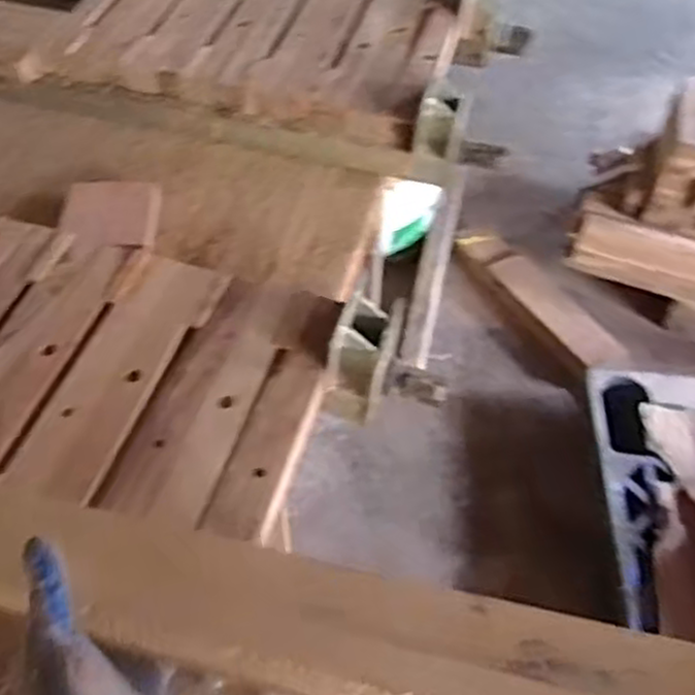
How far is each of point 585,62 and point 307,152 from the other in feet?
5.502

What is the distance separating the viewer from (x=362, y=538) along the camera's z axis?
62.84 inches

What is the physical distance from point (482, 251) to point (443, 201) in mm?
155

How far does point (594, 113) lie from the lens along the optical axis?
93.66 inches

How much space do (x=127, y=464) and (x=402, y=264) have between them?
4.288 ft

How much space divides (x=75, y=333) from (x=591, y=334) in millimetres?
1370

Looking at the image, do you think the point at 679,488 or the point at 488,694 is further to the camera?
the point at 679,488

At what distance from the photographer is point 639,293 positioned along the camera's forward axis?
1.927 meters

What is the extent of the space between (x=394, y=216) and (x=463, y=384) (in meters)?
0.437

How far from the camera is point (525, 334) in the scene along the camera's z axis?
6.357ft

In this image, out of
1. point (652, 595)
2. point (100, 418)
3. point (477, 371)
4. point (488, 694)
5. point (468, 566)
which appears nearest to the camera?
point (488, 694)

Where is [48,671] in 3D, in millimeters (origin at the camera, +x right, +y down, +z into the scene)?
(-176, 190, 457)

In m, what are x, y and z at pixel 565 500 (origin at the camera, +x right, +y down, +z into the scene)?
(0.401, 0.281, 1.565)

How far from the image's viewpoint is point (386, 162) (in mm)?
1081

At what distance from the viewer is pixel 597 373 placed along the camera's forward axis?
5.521 feet

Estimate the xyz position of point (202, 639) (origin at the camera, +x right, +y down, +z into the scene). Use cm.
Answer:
(-9.3, 18.3, 50.2)

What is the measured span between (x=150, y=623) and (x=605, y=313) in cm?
157.6

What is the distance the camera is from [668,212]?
1.816 meters

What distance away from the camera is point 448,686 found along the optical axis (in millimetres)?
482

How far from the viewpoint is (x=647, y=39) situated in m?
2.538

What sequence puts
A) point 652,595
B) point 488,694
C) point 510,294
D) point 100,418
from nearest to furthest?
point 488,694
point 100,418
point 652,595
point 510,294

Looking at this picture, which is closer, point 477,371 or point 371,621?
point 371,621
